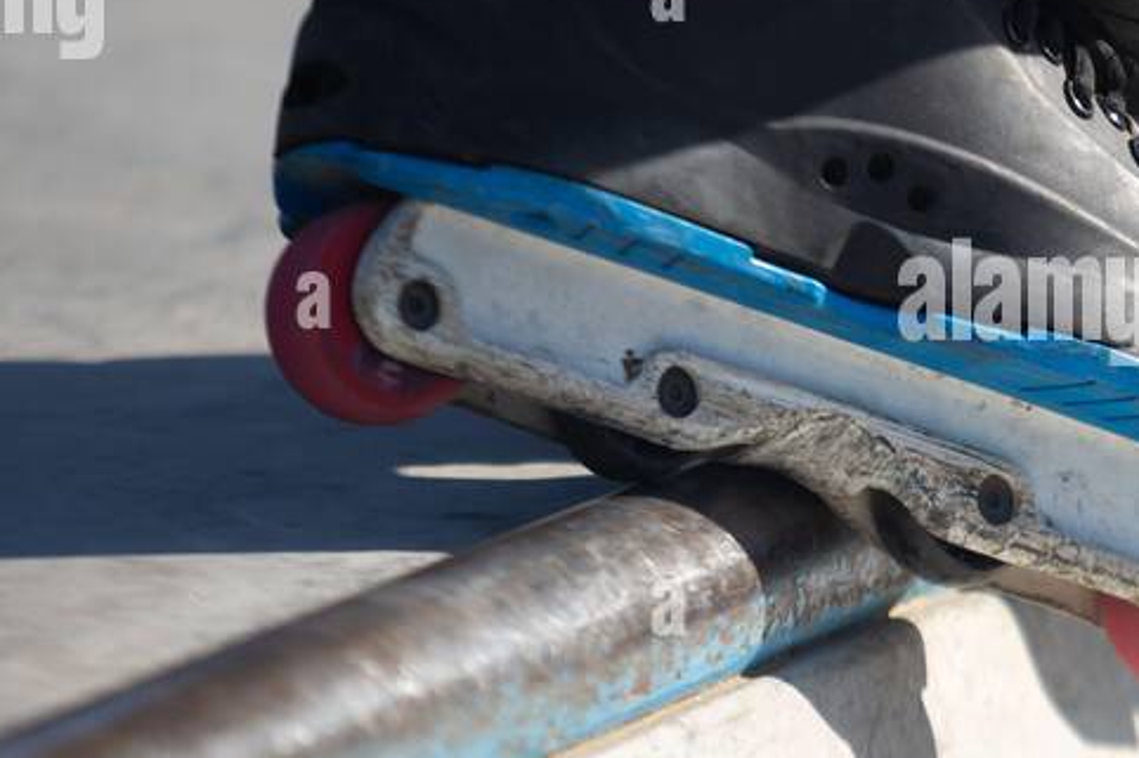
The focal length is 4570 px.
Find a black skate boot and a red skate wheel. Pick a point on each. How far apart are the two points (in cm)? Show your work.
Black skate boot: at (778, 93), depth ≈ 123.8 cm
Red skate wheel: at (336, 334), depth ≈ 123.6 cm
Offset across the image ≈ 13.6 cm
Depth offset = 123.8 - 123.6 = 0.2 cm
Straight-line distance = sqrt(offset across the image^2 + depth offset^2) = sqrt(13.6^2 + 0.2^2) = 13.6 cm
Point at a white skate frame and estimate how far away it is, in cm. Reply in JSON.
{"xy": [823, 421], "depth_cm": 125.9}
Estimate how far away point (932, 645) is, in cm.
131.1
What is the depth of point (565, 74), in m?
1.21
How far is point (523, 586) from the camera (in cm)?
117.5
